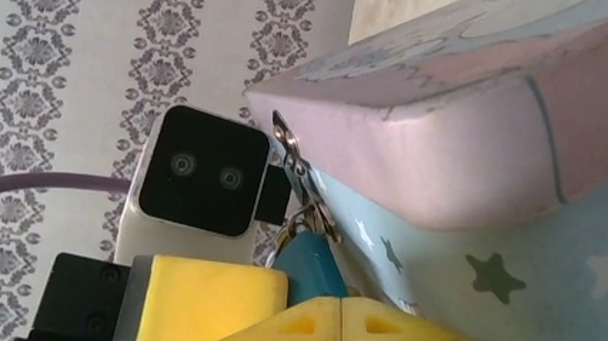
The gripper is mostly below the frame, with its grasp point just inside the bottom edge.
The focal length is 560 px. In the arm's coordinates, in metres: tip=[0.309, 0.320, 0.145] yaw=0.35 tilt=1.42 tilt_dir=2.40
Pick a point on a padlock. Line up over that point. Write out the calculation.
Padlock: at (308, 268)
Going straight down, the gripper lands: right of the image
Offset right in the image ≈ -0.019 m
Offset up in the image ≈ 0.017 m
Image right, in the arm's axes = (cos(yaw), sin(yaw)) = (cos(0.35), sin(0.35)) = (0.939, 0.343)
Image up, in the arm's axes = (-sin(yaw), cos(yaw)) = (-0.343, 0.939)
Move = offset right × image right + offset up × image up = -0.019 × (0.939, 0.343) + 0.017 × (-0.343, 0.939) = (-0.024, 0.009) m
New position = tip + move = (0.309, 0.320) + (-0.024, 0.009) = (0.285, 0.329) m
Length of the move = √((-0.024)² + 0.009²) = 0.026 m
Lined up to begin with (within 0.02 m)? 0.026 ≥ 0.02, so no
